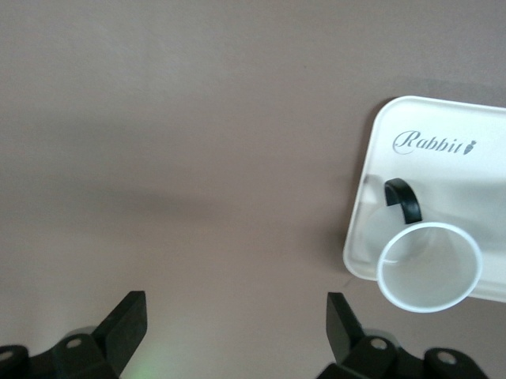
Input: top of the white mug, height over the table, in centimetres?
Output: Measured up from the table, the highest point of the white mug is at 9.1 cm.
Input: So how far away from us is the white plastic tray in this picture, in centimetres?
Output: The estimated depth of the white plastic tray from the camera is 33.9 cm.
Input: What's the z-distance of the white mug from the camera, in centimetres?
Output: The estimated depth of the white mug from the camera is 35.5 cm.
